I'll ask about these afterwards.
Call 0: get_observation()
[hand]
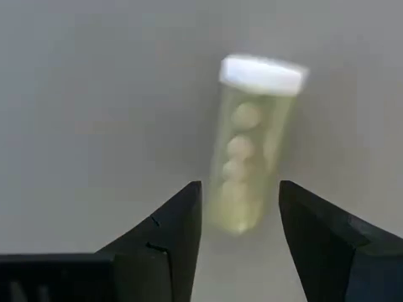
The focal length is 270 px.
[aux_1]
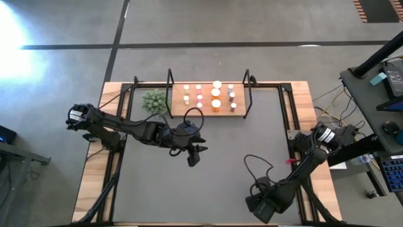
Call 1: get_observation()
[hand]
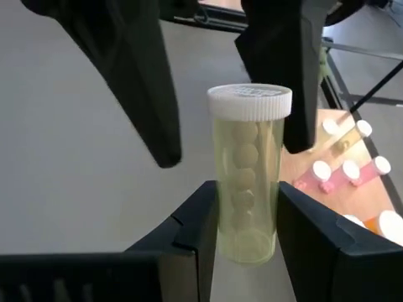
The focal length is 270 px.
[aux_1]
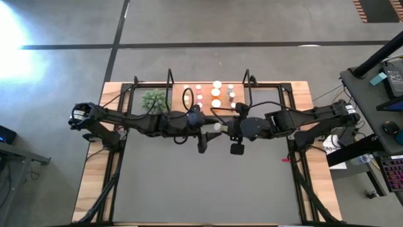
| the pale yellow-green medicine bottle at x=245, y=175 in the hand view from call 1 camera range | 3.2 inches |
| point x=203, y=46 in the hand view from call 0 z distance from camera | 3.9 inches |
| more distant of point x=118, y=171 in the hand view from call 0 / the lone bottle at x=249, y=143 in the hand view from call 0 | point x=118, y=171 in the hand view from call 0 |
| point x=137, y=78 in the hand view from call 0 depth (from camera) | 4.2 inches |
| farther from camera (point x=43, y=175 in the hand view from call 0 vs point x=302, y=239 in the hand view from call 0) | point x=43, y=175 in the hand view from call 0 |
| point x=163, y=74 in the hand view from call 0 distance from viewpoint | 4.1 inches |
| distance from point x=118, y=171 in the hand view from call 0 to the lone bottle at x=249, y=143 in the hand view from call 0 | 2.4 inches |
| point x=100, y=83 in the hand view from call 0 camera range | 4.2 inches |
